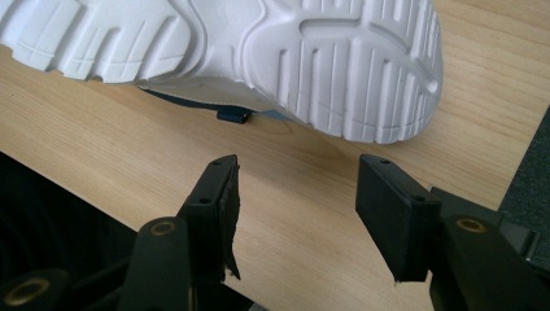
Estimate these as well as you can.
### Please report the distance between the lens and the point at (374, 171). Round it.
about 4 inches

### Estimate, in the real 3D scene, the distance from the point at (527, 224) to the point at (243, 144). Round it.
about 35 inches

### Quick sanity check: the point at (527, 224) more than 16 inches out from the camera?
yes

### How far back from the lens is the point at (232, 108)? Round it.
about 7 inches

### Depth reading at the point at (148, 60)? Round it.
about 4 inches

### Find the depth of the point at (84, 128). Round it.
about 9 inches

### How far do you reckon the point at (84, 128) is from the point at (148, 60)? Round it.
about 6 inches

